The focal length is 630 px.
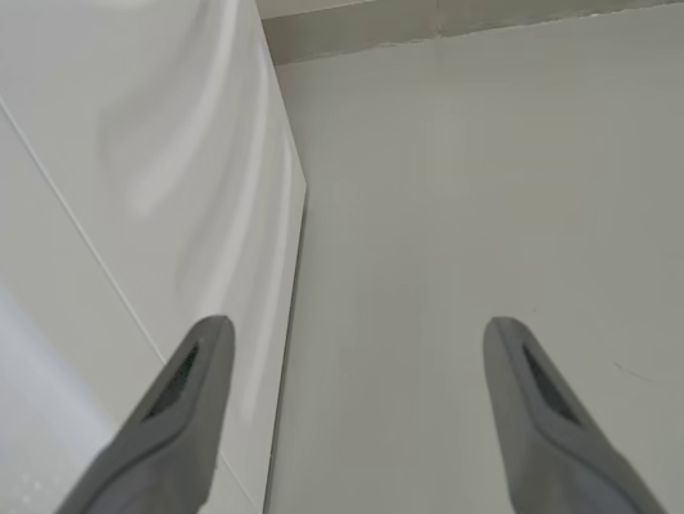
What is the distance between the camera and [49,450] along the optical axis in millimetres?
287

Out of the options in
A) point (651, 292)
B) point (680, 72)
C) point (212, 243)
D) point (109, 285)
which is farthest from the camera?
point (680, 72)

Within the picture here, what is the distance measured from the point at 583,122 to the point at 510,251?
21.9 cm

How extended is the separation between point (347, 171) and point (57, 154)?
1.659ft

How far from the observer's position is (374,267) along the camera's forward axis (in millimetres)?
623

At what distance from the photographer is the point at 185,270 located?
0.362 meters

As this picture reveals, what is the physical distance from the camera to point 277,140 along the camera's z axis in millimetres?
608

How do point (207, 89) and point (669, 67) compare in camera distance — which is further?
point (669, 67)

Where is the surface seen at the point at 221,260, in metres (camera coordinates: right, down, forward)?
(-0.081, 0.002, 0.424)

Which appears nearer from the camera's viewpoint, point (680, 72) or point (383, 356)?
point (383, 356)

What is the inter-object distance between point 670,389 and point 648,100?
0.390 metres

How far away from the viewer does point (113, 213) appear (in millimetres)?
288

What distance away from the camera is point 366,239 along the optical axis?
2.144ft

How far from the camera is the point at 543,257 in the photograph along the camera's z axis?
589 millimetres

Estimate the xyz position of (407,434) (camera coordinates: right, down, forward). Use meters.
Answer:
(0.051, 0.137, 0.492)

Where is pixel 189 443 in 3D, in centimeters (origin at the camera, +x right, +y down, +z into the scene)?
(-1.9, 2.3, 8.0)

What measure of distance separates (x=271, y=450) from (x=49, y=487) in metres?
0.202

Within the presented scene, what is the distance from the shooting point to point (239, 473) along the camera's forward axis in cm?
41.7

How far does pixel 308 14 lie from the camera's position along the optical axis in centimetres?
90.3

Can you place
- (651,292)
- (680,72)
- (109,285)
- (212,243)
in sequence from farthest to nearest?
1. (680,72)
2. (651,292)
3. (212,243)
4. (109,285)

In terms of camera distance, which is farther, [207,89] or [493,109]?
[493,109]

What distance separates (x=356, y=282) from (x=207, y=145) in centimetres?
24.4

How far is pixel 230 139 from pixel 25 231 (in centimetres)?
25.0
